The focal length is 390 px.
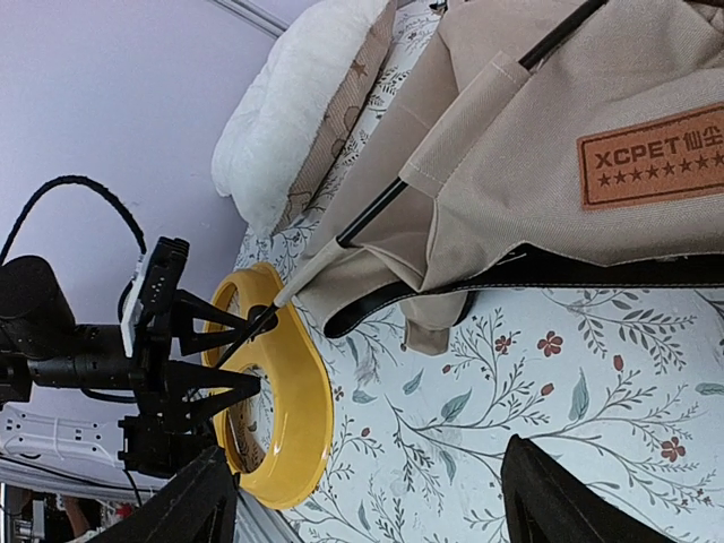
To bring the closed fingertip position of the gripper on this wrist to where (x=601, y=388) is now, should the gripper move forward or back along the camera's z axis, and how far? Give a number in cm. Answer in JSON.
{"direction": "forward", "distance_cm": 9.8}

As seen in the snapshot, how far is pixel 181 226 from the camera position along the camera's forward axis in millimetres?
668

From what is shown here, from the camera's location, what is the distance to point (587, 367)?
20.2cm

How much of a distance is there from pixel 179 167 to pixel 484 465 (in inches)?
26.58

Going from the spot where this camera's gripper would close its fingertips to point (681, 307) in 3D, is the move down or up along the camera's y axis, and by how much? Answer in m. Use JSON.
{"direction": "up", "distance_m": 0.031}

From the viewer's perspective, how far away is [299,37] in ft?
1.37

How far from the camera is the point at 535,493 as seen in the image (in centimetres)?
7.5

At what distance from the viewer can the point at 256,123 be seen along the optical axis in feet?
1.44

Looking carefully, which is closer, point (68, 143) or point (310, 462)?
point (310, 462)

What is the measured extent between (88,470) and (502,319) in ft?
2.72

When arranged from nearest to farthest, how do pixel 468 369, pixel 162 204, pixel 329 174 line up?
pixel 468 369 → pixel 329 174 → pixel 162 204

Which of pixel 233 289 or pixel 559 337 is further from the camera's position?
pixel 233 289

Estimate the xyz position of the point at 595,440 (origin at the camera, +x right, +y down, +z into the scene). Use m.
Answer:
(0.136, 0.101, 0.183)

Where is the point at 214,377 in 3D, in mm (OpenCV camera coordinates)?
(-112, 81, 268)

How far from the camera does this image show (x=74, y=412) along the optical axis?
0.57 meters

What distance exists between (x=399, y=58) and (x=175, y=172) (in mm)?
448

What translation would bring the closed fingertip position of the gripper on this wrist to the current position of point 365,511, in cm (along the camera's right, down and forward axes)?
(0.1, 15.9, 19.8)

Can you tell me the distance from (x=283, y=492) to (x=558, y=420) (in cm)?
29.1

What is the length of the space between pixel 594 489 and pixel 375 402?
197 millimetres

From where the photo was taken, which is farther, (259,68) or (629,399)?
(259,68)

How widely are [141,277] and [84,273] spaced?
1.574ft

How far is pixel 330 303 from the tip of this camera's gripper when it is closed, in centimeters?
12.8

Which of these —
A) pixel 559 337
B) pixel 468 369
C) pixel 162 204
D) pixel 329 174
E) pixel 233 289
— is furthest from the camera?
pixel 162 204

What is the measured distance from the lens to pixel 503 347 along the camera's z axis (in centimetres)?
25.1

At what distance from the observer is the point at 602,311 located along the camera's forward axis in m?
0.20

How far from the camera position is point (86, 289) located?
57.2 cm

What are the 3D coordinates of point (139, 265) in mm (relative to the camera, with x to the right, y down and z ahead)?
(-154, -3, 235)
